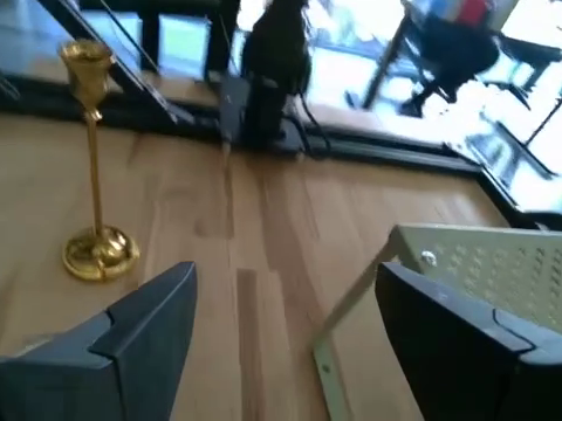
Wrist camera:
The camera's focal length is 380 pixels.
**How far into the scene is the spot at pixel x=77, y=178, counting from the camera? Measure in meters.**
I'd estimate 0.409 meters.

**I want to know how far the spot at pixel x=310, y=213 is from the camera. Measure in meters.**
I'd say 0.469 meters.

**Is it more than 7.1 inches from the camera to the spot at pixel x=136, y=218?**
Yes.

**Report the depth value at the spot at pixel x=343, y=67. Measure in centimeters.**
Its depth is about 312.2 centimeters.

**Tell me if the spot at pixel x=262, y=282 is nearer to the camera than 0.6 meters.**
Yes.

